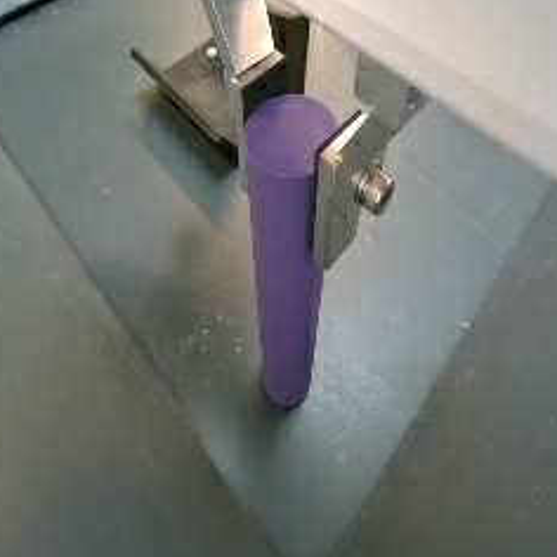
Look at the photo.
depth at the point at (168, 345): 255 mm
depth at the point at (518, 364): 214 mm
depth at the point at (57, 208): 299 mm
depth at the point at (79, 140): 331 mm
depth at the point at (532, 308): 238 mm
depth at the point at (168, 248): 287 mm
